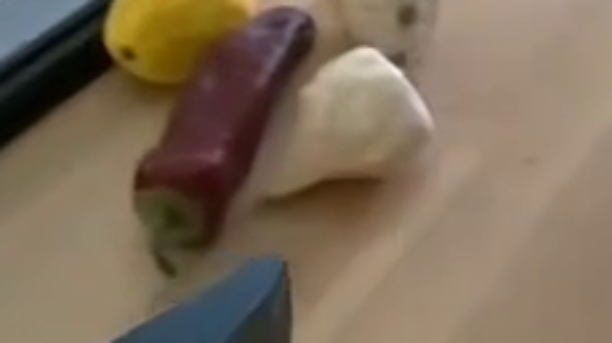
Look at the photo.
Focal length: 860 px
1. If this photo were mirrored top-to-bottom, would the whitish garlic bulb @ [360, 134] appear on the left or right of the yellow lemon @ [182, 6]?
right
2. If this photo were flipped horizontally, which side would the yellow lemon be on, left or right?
right
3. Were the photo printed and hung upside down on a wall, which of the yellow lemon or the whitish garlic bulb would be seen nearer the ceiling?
the whitish garlic bulb
